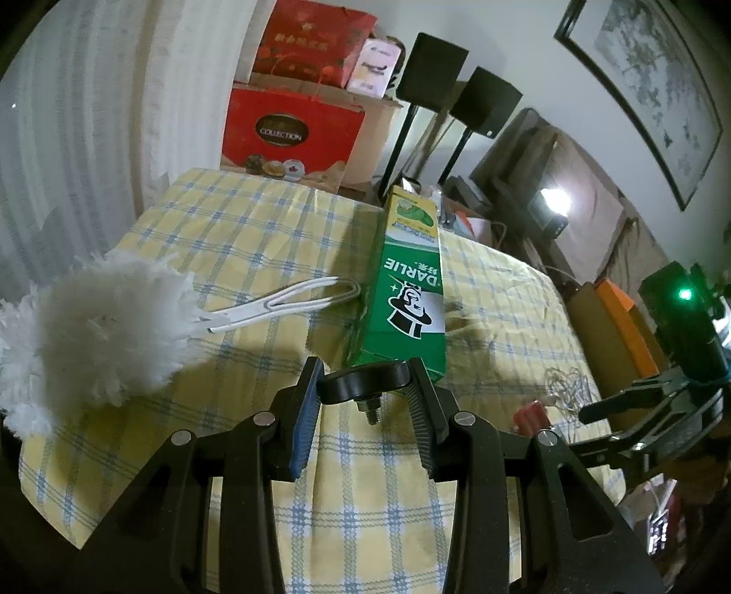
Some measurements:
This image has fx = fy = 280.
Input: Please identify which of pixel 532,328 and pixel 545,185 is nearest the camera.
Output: Pixel 532,328
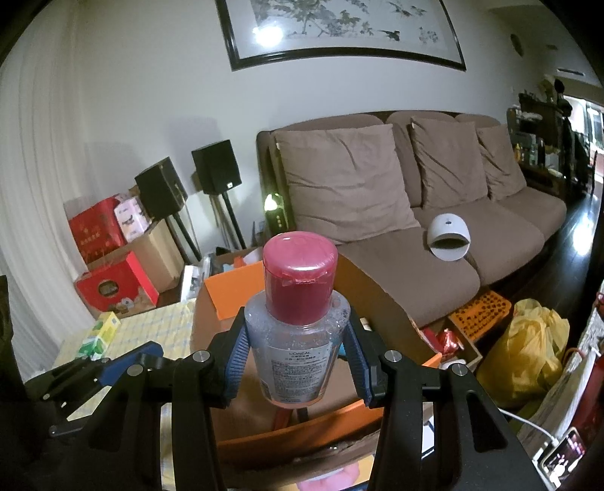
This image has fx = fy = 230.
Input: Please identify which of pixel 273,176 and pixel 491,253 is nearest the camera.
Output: Pixel 491,253
